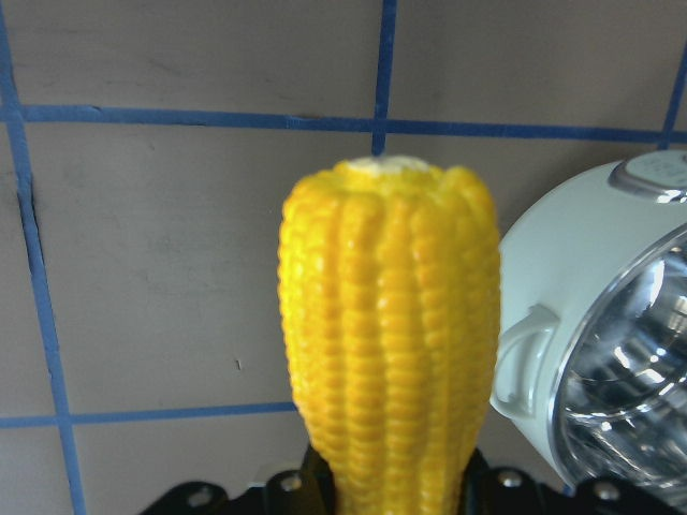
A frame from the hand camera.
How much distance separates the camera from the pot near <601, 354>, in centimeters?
40.0 cm

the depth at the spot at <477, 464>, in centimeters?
12.2 cm

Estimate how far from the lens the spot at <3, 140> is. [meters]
0.315 m

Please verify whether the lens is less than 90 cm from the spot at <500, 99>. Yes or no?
yes

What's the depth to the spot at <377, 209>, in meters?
0.096 m

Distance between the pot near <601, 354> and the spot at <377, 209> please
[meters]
0.374 m

